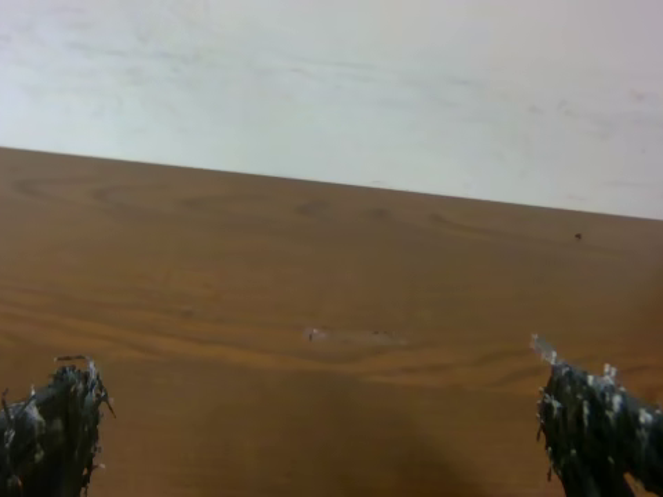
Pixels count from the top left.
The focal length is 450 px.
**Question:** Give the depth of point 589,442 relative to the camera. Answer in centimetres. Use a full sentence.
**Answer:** Point 589,442 lies at roughly 8.2 centimetres from the camera.

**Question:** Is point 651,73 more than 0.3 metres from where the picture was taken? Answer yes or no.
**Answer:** yes

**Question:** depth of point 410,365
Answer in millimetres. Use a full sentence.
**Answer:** In camera coordinates, point 410,365 has a depth of 346 millimetres.

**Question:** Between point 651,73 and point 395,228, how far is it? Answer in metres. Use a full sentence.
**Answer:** Point 651,73 lies at a distance from point 395,228 of about 0.371 metres.

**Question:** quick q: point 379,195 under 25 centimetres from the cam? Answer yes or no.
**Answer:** no

